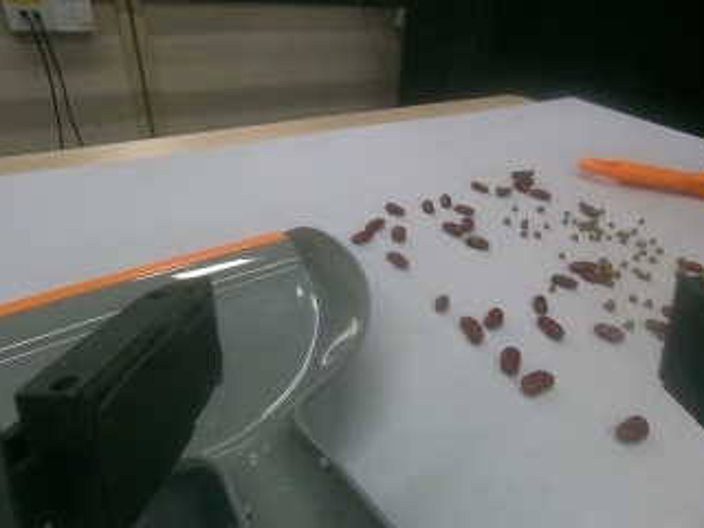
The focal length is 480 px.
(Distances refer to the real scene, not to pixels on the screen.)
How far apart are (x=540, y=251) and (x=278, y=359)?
18.4cm

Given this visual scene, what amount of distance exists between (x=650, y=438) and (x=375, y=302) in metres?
0.137

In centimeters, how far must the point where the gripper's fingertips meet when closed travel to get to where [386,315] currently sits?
13.0

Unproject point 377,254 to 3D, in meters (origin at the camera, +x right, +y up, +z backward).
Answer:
(0.016, 0.006, -0.289)

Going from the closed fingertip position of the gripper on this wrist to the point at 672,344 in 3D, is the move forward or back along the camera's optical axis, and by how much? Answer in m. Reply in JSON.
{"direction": "back", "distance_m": 0.030}

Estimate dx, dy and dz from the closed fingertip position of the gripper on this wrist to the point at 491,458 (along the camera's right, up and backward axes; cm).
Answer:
(3.3, -6.5, -6.1)

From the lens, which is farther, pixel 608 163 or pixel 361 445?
pixel 608 163

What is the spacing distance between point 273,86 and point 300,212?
137.6cm

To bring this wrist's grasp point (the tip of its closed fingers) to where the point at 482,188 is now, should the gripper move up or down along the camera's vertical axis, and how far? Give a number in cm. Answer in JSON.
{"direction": "up", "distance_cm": 6.8}

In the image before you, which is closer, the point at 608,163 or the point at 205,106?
the point at 608,163

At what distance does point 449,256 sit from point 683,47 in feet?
3.113

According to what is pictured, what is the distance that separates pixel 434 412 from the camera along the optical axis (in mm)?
191

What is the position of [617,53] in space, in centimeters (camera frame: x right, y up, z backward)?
(60.6, 48.1, -103.8)

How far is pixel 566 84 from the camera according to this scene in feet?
3.911

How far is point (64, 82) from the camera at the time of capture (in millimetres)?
1250

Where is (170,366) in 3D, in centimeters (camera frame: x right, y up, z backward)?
(-2.8, -1.6, -7.6)

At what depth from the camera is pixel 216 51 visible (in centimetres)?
144.2

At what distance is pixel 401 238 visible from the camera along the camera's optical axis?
30.2cm

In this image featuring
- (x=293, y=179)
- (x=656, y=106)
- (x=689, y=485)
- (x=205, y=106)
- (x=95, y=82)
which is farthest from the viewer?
(x=205, y=106)

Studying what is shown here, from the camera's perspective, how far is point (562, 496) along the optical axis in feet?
0.529

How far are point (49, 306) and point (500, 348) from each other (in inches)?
8.22

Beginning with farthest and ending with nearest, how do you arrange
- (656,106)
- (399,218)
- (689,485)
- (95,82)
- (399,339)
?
(95,82) > (656,106) > (399,218) > (399,339) > (689,485)

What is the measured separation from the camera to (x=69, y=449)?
0.199 feet

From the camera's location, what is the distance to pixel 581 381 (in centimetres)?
20.6

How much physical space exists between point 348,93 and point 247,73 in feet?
1.194

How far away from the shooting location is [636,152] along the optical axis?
477 mm
